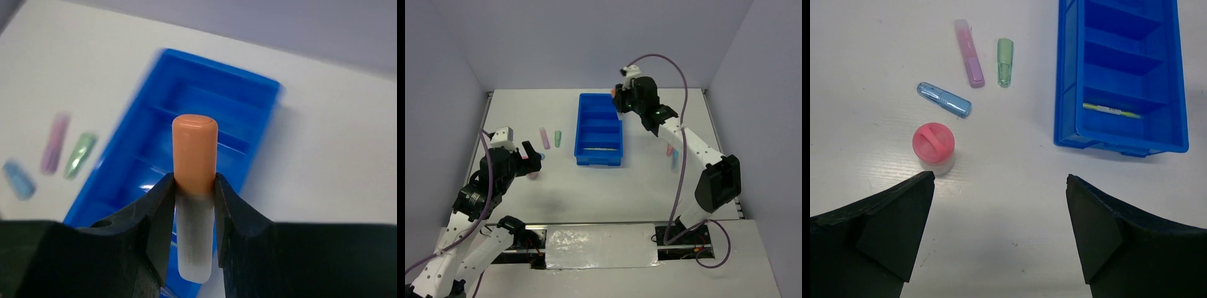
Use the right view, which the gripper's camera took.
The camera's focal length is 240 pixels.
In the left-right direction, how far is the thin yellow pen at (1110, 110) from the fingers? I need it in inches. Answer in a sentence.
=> The TCP must translate sideways to align with the thin yellow pen at (1110, 110), by 7.5 in to the right.
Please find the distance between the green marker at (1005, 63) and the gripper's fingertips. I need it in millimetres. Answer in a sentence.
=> The distance from the fingertips to the green marker at (1005, 63) is 305 mm.
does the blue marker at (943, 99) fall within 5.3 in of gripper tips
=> Nope
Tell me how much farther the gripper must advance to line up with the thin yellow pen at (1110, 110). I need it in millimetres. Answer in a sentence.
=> The axial distance from the jaws to the thin yellow pen at (1110, 110) is 256 mm.
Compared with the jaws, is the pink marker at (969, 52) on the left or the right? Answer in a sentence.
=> Relative to the end effector, the pink marker at (969, 52) falls on the left.
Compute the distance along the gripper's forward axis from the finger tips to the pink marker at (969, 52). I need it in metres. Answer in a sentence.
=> The remaining forward travel before the fingers are even with the pink marker at (969, 52) is 0.289 m.
